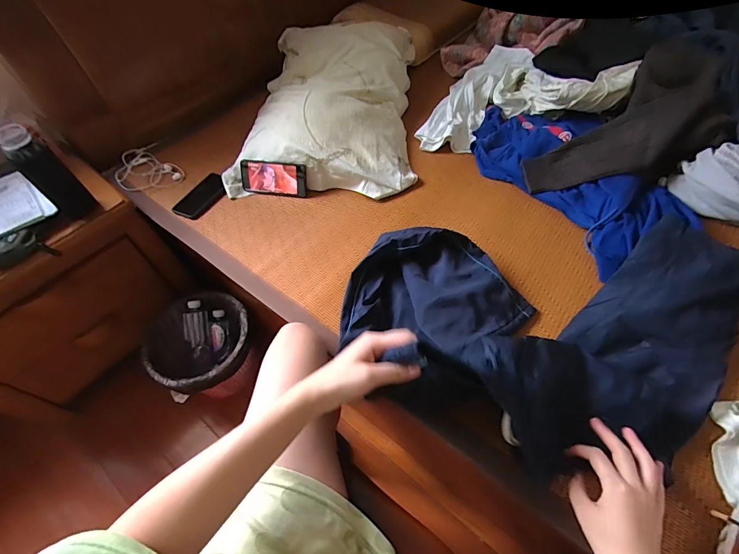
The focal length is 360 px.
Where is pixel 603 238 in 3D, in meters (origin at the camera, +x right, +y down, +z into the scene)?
(0.466, -0.076, 0.726)

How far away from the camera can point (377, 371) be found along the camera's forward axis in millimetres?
386

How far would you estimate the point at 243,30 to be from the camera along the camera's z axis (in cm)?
111.0

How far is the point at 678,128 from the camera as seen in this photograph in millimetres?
753

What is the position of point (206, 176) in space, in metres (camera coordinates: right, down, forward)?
(-0.431, -0.265, 0.964)

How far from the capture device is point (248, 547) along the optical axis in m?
0.39

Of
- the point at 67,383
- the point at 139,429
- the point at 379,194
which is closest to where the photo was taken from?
the point at 379,194

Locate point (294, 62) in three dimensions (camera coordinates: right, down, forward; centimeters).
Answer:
(-22.7, -65.3, 110.9)

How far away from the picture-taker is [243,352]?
0.93m

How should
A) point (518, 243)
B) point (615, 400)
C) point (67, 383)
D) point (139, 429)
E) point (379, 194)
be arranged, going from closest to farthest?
point (615, 400), point (518, 243), point (379, 194), point (67, 383), point (139, 429)

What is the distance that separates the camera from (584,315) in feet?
2.13

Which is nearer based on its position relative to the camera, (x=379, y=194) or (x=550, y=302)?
(x=550, y=302)

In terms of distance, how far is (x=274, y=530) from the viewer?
1.310 ft

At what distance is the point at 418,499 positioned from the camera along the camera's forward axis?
903 millimetres

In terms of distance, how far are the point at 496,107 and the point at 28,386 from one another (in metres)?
1.40

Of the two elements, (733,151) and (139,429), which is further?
(139,429)

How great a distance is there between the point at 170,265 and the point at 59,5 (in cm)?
62.9

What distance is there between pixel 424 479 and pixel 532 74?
1.06 metres

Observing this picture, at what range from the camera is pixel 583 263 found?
2.400ft

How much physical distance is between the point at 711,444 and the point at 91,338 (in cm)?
129.1

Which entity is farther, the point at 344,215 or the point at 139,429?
the point at 139,429

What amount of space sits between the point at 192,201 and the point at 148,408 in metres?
0.75

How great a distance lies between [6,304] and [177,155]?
1.672 feet
